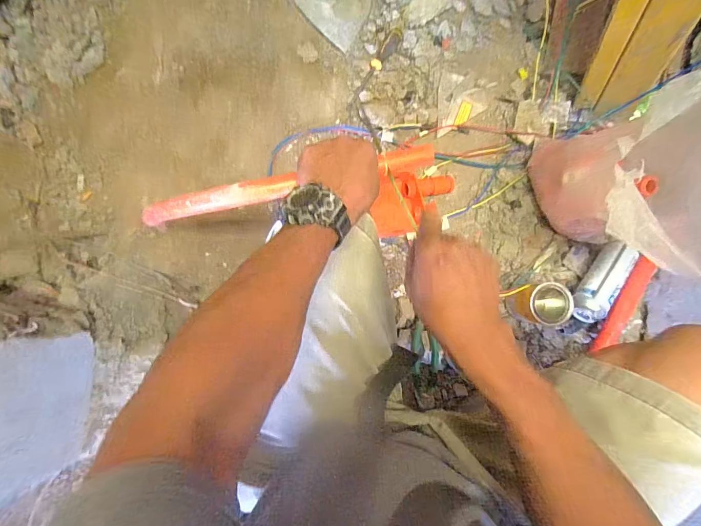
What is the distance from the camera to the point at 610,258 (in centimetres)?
73.8

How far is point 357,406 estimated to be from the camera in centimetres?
42.1

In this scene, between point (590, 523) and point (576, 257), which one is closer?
point (590, 523)

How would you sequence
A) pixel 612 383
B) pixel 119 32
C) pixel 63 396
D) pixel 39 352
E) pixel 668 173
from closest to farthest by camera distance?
pixel 612 383, pixel 39 352, pixel 63 396, pixel 668 173, pixel 119 32

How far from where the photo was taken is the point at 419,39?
0.84 m

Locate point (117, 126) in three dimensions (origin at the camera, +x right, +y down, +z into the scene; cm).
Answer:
(-47.9, -27.9, 73.5)

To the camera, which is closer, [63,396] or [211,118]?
[63,396]

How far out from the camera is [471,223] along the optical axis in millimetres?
803

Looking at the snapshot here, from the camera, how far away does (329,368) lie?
16.26 inches

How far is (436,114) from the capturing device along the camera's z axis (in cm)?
80.5

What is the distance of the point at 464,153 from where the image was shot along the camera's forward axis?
2.650ft

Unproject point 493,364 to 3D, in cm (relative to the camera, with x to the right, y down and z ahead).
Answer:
(12.5, 8.8, 31.2)

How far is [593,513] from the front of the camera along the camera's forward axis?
27.5 centimetres

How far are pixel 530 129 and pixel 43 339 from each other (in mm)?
975

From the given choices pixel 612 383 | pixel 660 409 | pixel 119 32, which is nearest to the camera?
pixel 660 409

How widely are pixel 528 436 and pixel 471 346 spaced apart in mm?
84

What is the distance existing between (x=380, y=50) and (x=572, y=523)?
894 mm

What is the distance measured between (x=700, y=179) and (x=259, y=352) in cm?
76.5

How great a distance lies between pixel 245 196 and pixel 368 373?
0.26m

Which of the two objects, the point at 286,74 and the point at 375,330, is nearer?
the point at 375,330

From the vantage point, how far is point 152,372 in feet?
0.73

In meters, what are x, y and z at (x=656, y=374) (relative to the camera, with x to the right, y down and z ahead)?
(0.366, 0.133, 0.429)

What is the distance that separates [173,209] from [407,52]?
0.68 m
